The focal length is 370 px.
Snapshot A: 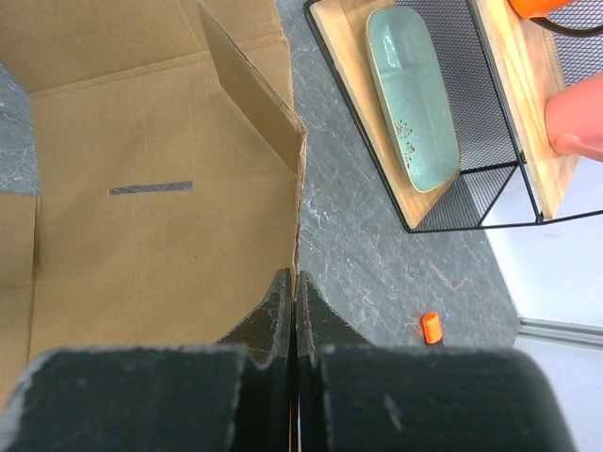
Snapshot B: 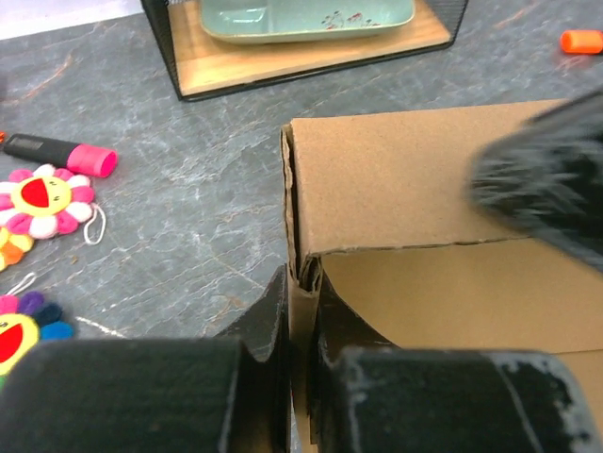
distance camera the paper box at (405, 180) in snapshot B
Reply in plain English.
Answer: Its depth is about 0.092 m.
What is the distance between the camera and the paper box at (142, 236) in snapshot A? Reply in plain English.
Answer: I'd say 0.204 m.
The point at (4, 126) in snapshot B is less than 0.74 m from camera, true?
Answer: Yes
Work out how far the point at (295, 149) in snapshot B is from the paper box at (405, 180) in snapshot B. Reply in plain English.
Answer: The distance is about 0.032 m.
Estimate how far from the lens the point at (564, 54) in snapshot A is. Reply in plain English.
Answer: Estimated at 0.404 m.
